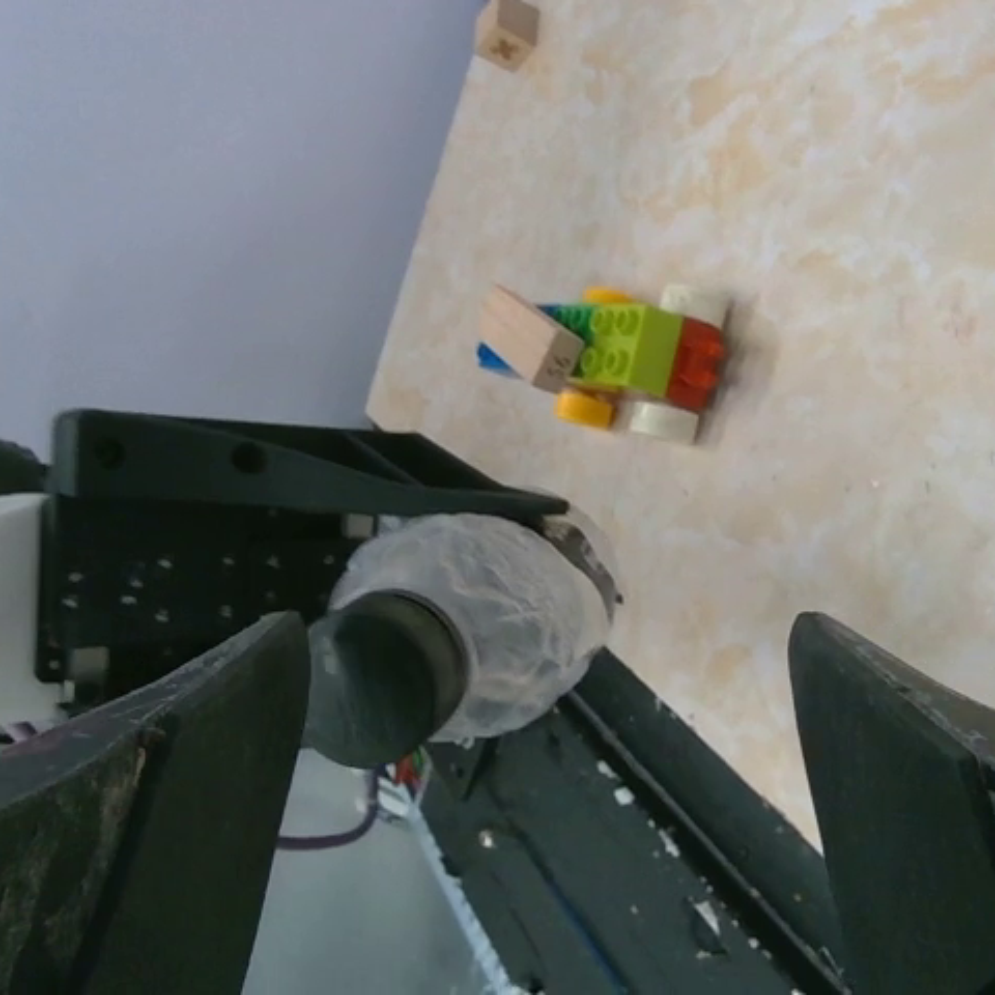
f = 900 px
If the two objects were slid sideways until they lined up along the camera's line of sight, which would be blocked from view, the bottle at (x=461, y=633) or the wooden block at (x=527, y=340)? The wooden block.
If I tell someone to run a cable straight from the camera to one object, which needs less cable, the bottle at (x=461, y=633) or the wooden block at (x=527, y=340)? The bottle.
